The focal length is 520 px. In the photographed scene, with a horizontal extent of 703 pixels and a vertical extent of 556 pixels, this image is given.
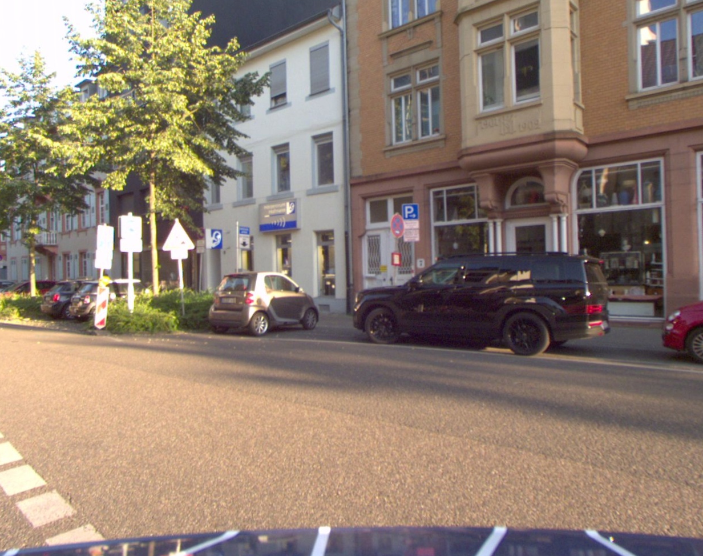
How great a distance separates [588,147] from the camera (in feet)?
41.3

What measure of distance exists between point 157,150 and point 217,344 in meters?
6.22

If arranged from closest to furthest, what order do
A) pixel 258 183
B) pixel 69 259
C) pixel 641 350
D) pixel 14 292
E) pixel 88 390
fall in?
1. pixel 88 390
2. pixel 641 350
3. pixel 258 183
4. pixel 14 292
5. pixel 69 259

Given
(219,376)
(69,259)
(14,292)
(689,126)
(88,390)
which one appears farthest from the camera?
(69,259)

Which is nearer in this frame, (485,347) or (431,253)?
(485,347)

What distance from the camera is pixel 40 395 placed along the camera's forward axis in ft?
22.4

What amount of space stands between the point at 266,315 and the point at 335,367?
4.00 meters

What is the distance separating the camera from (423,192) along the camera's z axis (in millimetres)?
15635

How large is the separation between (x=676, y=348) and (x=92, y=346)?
1152 centimetres

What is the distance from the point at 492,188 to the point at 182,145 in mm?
9267

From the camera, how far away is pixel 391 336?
411 inches

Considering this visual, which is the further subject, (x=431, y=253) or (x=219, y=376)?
(x=431, y=253)

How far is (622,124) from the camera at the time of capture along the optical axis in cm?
1225

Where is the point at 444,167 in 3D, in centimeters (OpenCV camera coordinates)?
(263, -321, 1511)

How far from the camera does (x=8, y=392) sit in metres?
7.16

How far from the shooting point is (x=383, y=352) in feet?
33.1

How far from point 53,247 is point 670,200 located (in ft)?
111

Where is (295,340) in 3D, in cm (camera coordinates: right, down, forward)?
(-138, 146, 1230)

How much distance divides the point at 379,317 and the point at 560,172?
574 cm

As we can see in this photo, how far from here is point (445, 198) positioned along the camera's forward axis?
15.6 m

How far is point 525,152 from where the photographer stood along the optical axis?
12392 mm

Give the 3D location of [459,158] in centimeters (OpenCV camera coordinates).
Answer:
(273, -308, 1347)
